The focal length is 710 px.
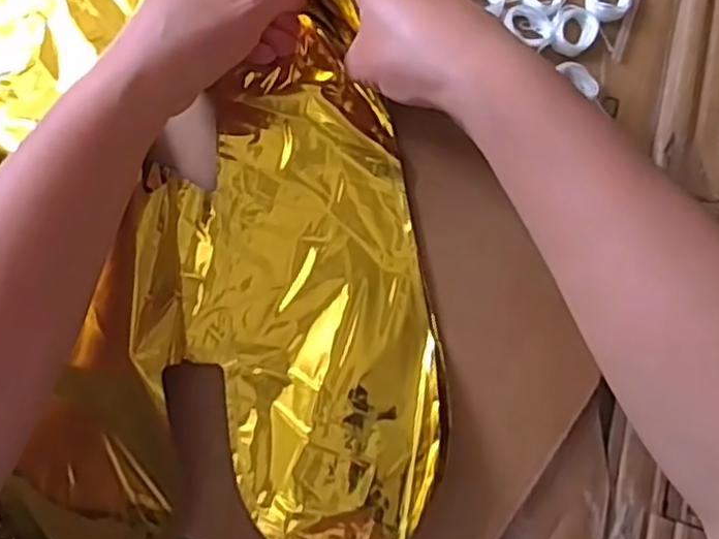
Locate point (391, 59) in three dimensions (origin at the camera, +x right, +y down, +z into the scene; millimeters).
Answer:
(14, -99, 318)

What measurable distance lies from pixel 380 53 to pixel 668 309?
0.163 m

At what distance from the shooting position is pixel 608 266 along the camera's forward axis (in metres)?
0.280

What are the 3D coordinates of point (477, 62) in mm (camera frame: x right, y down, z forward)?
(50, -88, 289)

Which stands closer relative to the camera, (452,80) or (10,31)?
(452,80)

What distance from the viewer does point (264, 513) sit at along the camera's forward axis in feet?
1.224

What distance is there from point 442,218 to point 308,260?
0.078m

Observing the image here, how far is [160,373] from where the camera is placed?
1.194 ft

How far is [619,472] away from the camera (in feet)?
1.295

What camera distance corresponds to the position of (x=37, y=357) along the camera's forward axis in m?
0.313

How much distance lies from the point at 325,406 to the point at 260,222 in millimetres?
103

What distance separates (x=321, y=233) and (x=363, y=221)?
2.4 cm

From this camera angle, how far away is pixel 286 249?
396mm

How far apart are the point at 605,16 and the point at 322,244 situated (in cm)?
22.0

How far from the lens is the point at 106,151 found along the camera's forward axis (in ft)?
1.041

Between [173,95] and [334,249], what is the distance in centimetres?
12.2

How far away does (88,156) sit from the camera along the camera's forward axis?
0.311m

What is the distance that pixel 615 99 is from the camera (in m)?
0.413

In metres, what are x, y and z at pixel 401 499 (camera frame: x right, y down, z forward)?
(0.019, 0.105, 0.368)
